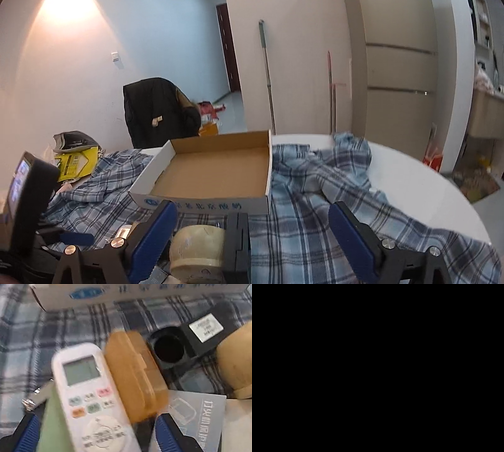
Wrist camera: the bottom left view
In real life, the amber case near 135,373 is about 62 millimetres long.
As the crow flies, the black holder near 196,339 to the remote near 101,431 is 107 millimetres.
